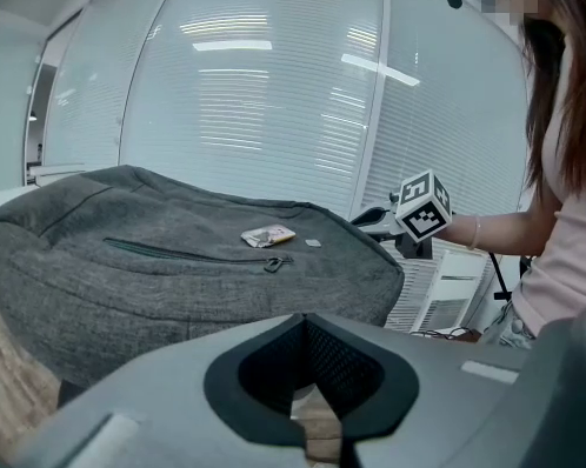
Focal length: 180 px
Estimate the camera's range to the surface at [328, 162]. Use cm. -> Seen from the camera, the surface at [328, 162] lies at a depth of 64 centimetres.
Please estimate how far the surface at [328, 162] lies from the surface at [220, 218]. Use cm. -> Going straight from the surface at [328, 162] to the surface at [220, 218] covers 51 centimetres.
More than 30 centimetres between the camera and the surface at [339, 139]? Reply YES or NO. -> YES
Tell me the distance from the viewpoint to the surface at [227, 118]. Use cm. -> Along the camera's viewing axis, the surface at [227, 118] is 59 centimetres out.
I'd like the distance from the camera to the surface at [220, 218]. Use cm. -> From the viewpoint of this photo, the surface at [220, 218] is 27 centimetres away.
